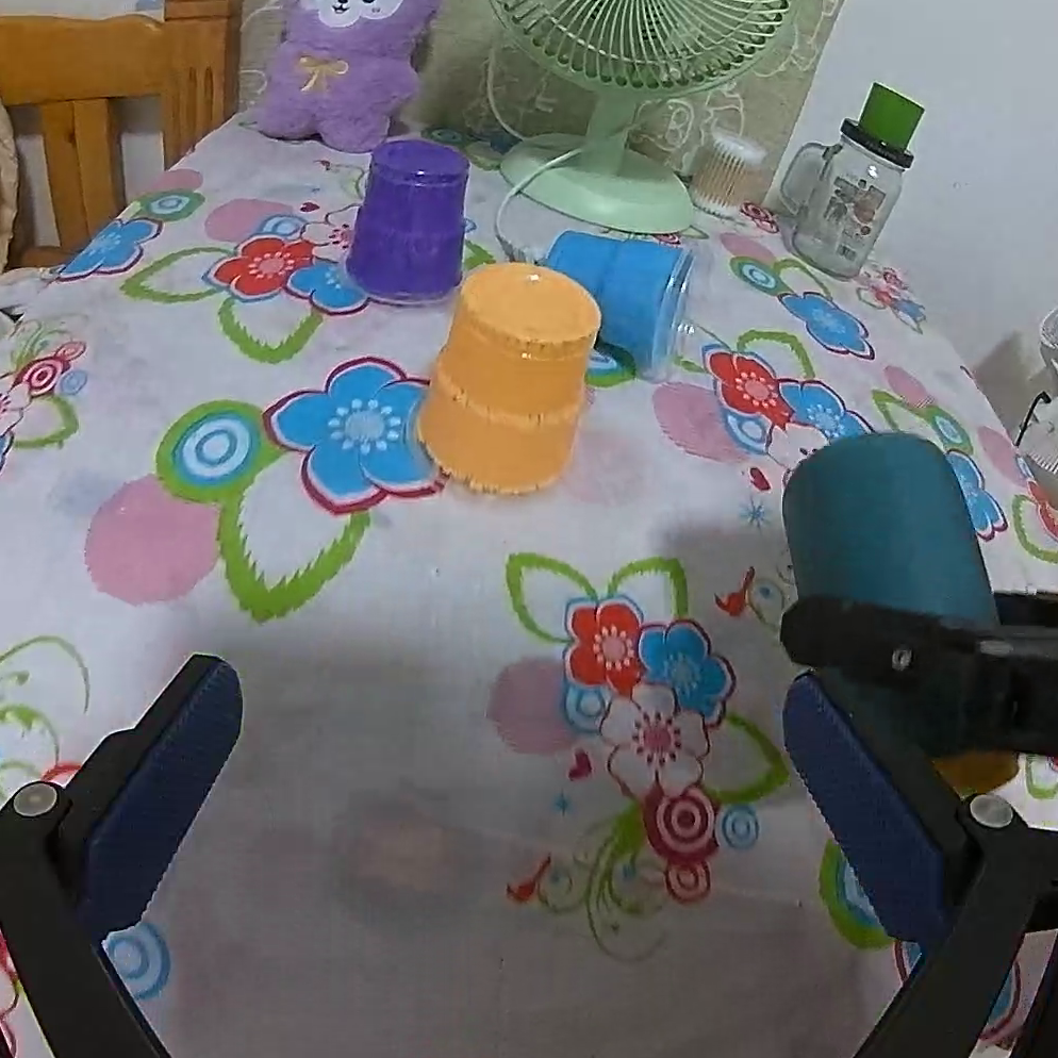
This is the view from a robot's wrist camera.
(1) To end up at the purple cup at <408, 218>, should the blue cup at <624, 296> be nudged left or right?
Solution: left
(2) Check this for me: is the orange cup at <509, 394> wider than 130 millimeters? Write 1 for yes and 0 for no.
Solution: 0
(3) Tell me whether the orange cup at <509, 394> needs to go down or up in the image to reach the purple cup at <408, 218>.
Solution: up
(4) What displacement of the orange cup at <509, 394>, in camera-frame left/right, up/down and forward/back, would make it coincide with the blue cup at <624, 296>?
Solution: right by 59 millimeters, up by 62 millimeters and forward by 88 millimeters
